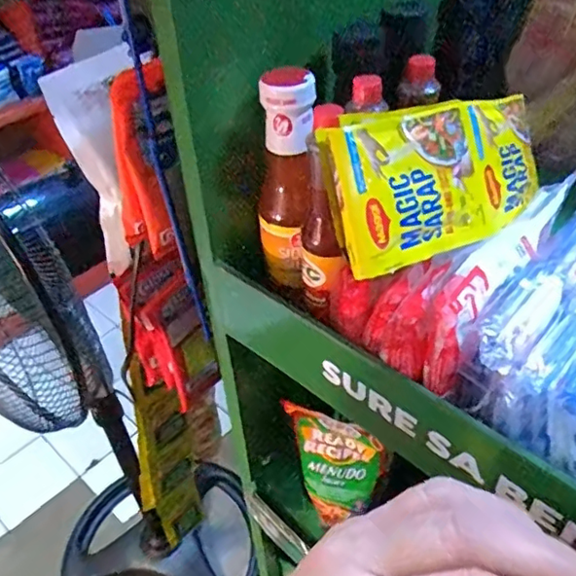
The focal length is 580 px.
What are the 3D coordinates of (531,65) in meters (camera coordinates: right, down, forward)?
(0.214, -0.196, 0.511)

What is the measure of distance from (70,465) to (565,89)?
4.938 ft

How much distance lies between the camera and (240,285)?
1.345ft

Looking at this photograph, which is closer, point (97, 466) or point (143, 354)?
point (143, 354)

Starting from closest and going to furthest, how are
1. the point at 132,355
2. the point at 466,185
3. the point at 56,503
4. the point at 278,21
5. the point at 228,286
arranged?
1. the point at 466,185
2. the point at 278,21
3. the point at 228,286
4. the point at 132,355
5. the point at 56,503

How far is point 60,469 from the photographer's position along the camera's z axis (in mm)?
1574

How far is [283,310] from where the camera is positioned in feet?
1.388

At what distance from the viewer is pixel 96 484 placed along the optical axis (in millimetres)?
1578

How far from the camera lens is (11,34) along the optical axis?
64.79 inches

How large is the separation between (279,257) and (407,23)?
174 mm

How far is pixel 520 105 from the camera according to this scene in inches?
13.33

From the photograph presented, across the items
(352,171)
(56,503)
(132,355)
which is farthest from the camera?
(56,503)

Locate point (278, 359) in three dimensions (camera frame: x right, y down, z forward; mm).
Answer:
(-7, 54, 442)

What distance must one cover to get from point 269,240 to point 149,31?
13.9 centimetres

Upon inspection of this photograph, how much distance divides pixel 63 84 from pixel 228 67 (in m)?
0.098

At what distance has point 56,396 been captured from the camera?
0.719 m

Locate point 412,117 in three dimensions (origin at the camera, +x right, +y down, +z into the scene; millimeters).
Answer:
(59, -82, 278)

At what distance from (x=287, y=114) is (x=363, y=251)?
9.8 centimetres

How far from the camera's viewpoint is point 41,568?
1383 millimetres

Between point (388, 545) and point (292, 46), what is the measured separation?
0.887 ft

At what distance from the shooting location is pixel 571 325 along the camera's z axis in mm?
281

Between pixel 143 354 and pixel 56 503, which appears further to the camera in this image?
pixel 56 503

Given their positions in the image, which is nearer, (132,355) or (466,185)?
(466,185)
